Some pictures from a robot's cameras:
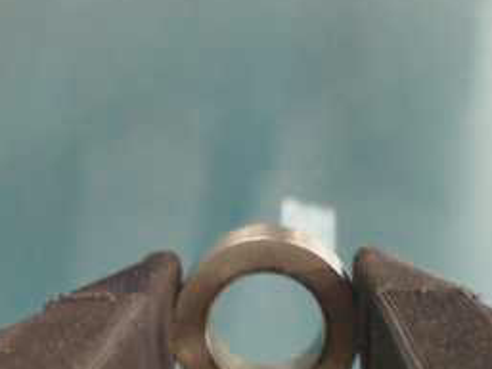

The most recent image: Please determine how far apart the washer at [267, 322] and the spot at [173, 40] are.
Somewhere around 2.8 inches.
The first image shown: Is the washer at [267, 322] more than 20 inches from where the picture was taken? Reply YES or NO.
NO
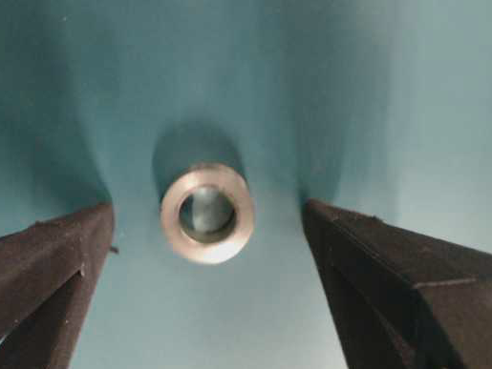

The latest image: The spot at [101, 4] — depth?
Somewhere near 6.1 inches.
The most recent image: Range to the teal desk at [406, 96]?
Maybe 6.6 inches.
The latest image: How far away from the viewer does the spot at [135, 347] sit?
Roughly 7.0 inches.
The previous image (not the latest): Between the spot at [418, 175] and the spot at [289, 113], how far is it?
About 1.3 inches, straight-line.
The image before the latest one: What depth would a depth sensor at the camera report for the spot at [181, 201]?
I'd say 10.8 inches.
